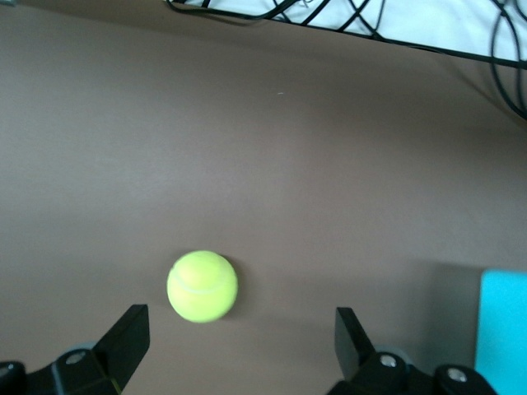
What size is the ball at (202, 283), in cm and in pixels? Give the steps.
True size ≈ 7.1 cm
Endpoints: (202, 251), (202, 322)
Apparent size = 322 - 251 = 71 px
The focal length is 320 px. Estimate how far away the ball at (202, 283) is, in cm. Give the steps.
Distance = focal length · true size / apparent size = 320 · 7.1 / 71 = 32.0 cm
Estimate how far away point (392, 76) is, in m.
0.37
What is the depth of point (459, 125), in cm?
36.4
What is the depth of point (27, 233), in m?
0.37
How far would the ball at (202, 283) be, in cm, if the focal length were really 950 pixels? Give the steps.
Distance = focal length · true size / apparent size = 950 · 7.1 / 71 = 95.0 cm
